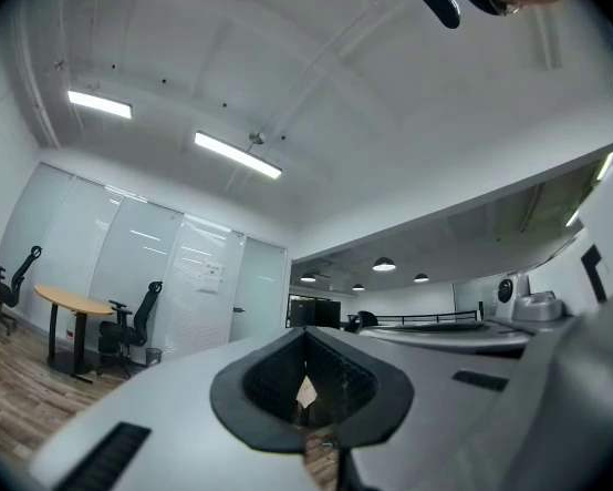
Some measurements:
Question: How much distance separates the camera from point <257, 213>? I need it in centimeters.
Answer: 318.6 cm

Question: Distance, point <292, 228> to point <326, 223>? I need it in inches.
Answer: 37.5 in

